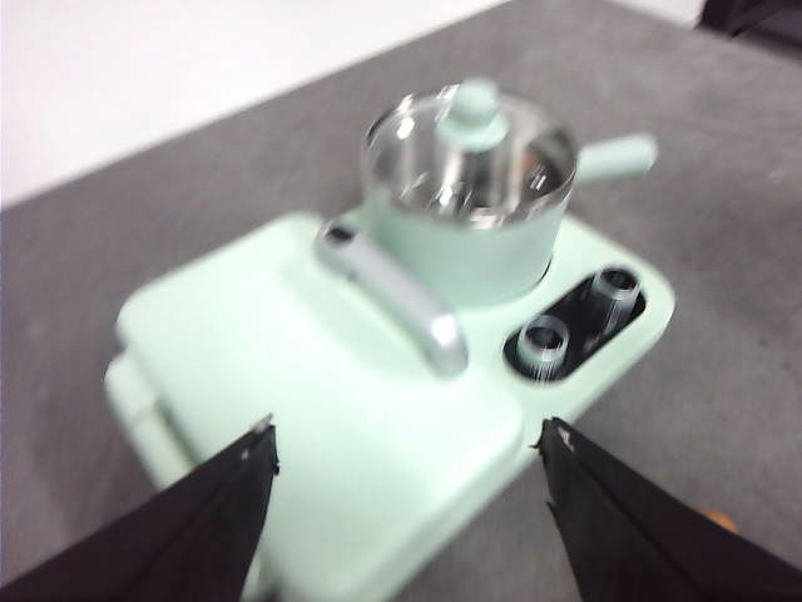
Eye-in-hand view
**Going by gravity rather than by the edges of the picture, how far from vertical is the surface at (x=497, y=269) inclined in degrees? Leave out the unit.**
2

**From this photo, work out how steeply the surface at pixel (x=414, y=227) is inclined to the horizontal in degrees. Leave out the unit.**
83

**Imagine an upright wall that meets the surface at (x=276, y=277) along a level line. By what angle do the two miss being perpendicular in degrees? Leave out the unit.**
2

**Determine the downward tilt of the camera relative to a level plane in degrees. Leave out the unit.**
48

